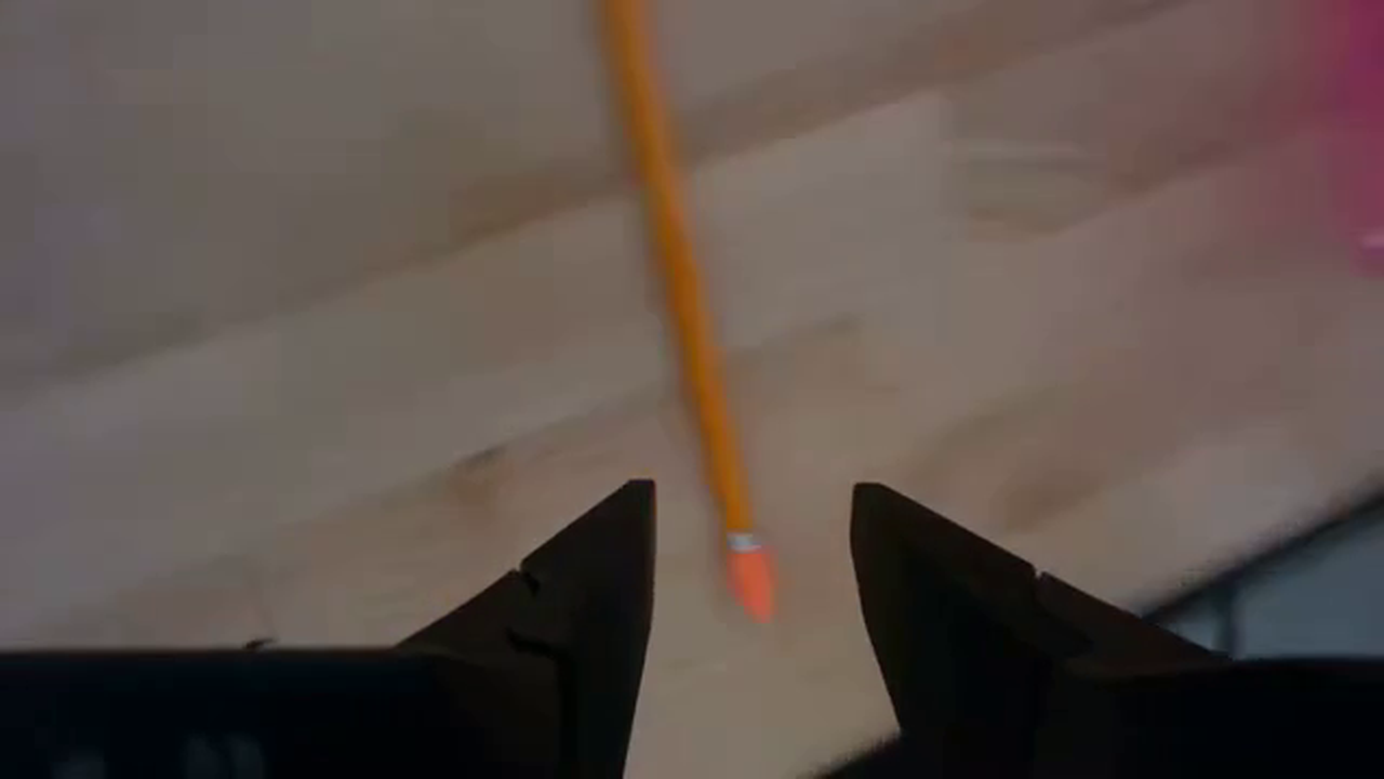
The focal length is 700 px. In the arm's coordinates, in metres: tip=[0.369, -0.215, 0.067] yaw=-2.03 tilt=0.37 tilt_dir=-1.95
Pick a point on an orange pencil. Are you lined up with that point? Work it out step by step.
Orange pencil: pixel (675, 282)
Going straight down, the gripper lands at: (634, 388)
Gap right in the image ≈ 0.011 m
Gap up in the image ≈ 0.025 m
Image right, in the arm's axes = (cos(yaw), sin(yaw)) = (cos(-2.03), sin(-2.03)) = (-0.443, -0.896)
Image up, in the arm's axes = (-sin(yaw), cos(yaw)) = (0.896, -0.443)
Move = gap right * image right + gap up * image up = 0.011 * (-0.443, -0.896) + 0.025 * (0.896, -0.443) = (0.018, -0.021) m
Target = tip + move = (0.369, -0.215) + (0.018, -0.021) = (0.387, -0.236) m
Distance to move = sqrt(0.018^2 + (-0.021)^2) = 0.028 m
Lined up (within 0.02 m)? 0.028 >= 0.02, so no
